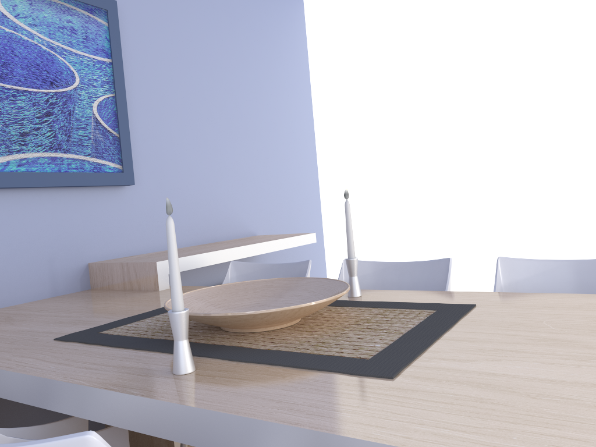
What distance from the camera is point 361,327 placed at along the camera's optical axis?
1243 mm

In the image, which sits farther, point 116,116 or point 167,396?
point 116,116

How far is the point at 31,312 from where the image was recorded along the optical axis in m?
1.89

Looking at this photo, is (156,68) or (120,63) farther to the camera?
(156,68)

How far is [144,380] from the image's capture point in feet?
3.26

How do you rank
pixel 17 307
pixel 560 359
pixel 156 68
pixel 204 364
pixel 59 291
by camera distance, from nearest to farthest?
pixel 560 359
pixel 204 364
pixel 17 307
pixel 59 291
pixel 156 68

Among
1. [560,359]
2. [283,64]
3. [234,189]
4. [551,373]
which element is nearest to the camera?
[551,373]

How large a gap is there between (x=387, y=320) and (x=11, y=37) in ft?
6.15

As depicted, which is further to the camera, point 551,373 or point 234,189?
point 234,189

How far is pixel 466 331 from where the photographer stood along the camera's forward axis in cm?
114

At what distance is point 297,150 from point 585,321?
3.00 metres

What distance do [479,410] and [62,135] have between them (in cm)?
209

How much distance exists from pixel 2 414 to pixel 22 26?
1566mm

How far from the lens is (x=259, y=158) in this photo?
3.55 m

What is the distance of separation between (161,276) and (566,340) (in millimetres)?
1592

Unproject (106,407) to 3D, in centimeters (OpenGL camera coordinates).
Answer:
(-36, -34, -96)

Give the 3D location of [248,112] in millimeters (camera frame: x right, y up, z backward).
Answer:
(-335, 746, -3471)

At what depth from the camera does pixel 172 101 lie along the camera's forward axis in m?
2.90

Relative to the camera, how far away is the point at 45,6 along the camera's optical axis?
2209 millimetres

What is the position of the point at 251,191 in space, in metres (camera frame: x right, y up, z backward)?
(-0.31, 0.21, -3.46)

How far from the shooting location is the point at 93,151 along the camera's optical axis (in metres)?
2.37

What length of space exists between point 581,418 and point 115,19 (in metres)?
2.55

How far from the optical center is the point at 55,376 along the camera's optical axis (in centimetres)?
107
